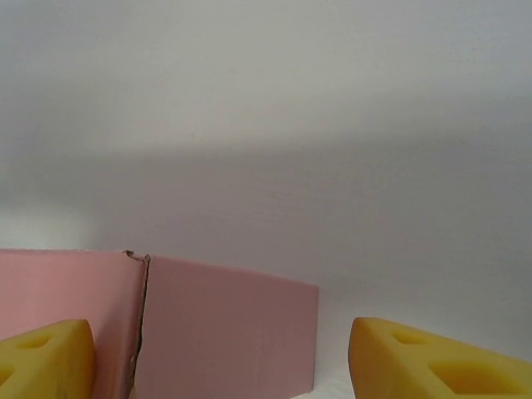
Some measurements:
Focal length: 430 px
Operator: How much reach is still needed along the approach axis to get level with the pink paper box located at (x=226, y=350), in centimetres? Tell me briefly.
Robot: About 1.2 cm.
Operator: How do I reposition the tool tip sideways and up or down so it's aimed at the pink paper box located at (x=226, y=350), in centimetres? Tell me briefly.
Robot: Shift 0.0 cm to the right and 1.6 cm down.
